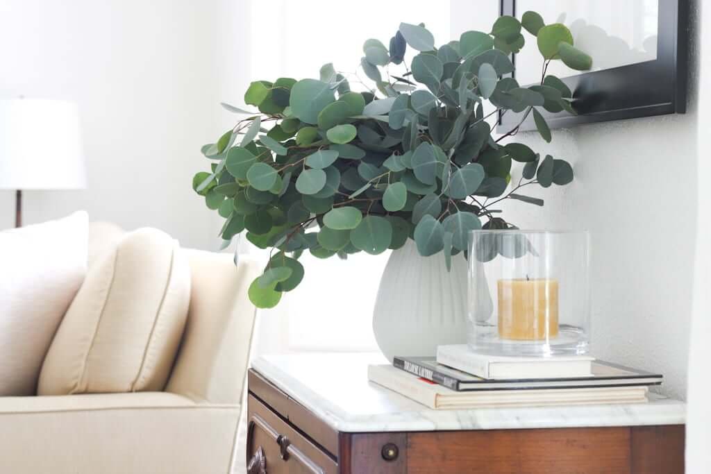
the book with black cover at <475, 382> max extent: 33 cm.
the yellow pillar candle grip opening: 7 cm.
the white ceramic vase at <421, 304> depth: 186 cm.
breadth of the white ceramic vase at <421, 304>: 16 cm.
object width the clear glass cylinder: 15 cm.
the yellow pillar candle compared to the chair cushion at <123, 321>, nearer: The yellow pillar candle.
